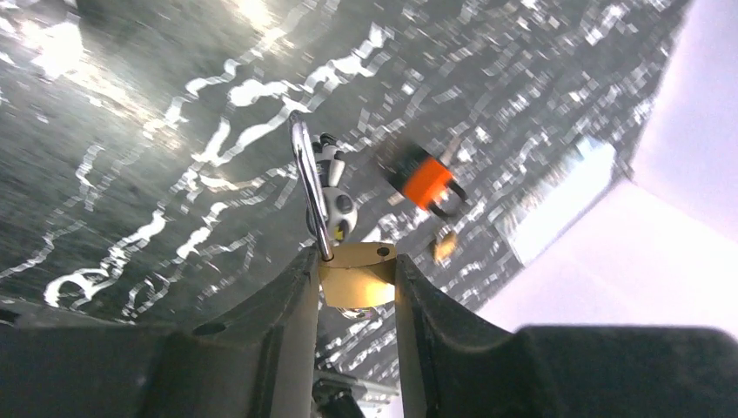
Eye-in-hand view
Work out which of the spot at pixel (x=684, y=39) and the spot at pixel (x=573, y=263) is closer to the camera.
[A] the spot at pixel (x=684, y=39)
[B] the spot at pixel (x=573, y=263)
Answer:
[A]
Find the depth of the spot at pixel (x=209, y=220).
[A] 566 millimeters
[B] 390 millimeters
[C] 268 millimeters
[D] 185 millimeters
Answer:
[C]
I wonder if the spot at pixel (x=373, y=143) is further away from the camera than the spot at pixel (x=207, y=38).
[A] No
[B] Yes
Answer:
[B]
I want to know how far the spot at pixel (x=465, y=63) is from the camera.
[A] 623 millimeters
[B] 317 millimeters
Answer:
[B]
